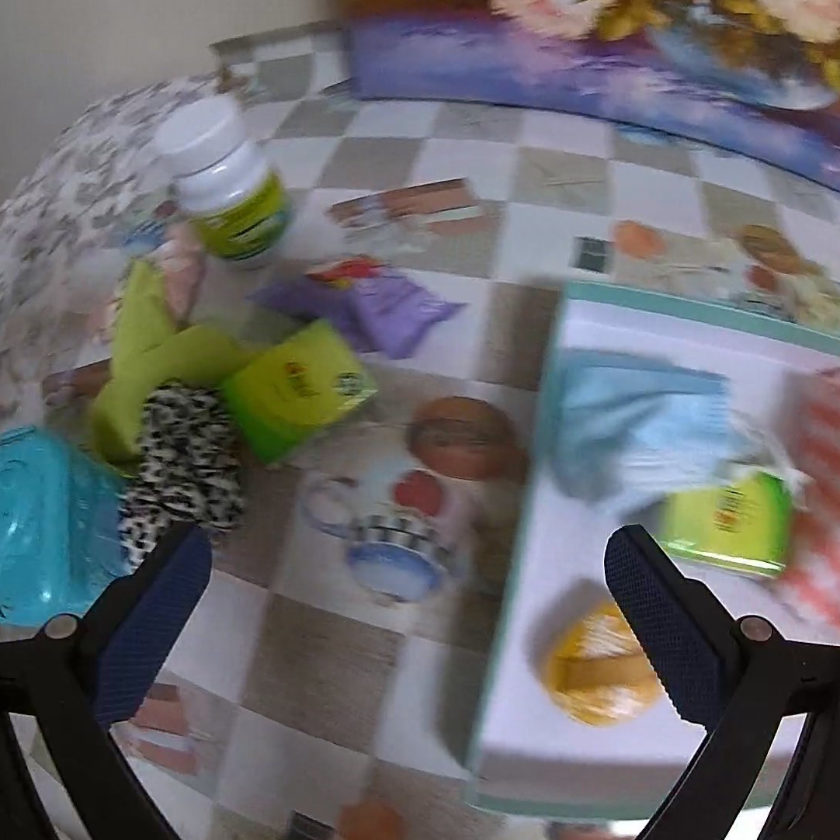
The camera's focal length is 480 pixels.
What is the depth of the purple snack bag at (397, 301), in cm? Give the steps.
Actual size ≈ 3.6 cm
Endpoints: (374, 275), (426, 332)
Size in the image = √((426 - 374)² + (332 - 275)²) = 77 px
Distance = focal length · actual size / size in the image = 480 · 3.6 / 77 = 22.4 cm
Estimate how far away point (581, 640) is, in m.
0.15
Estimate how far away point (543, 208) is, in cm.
26.9
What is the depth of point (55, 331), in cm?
29.5
